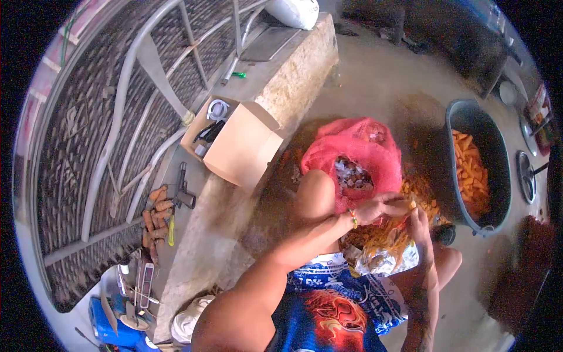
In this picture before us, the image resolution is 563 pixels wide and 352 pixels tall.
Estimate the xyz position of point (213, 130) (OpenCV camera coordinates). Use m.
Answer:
(-0.319, -0.230, 0.700)

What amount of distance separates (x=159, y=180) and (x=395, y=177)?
103.9 centimetres

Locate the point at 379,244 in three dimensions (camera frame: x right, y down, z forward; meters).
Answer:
(0.423, 0.278, 0.722)

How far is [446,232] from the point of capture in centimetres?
69.7

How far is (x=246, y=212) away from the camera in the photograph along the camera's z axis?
3.114ft

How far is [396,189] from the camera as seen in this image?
633 mm

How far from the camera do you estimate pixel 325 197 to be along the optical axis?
19.30 inches

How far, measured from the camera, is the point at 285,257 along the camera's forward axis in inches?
15.19

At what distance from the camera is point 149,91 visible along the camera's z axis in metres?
0.365

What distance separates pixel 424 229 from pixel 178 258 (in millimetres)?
921

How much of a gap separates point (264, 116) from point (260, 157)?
0.549 feet

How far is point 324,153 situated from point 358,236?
41.4cm

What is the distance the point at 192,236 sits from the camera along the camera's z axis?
699mm

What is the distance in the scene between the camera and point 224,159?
24.15 inches

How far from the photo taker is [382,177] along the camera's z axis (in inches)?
25.56

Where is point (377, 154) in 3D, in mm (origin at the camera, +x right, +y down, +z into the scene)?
(354, -118, 640)
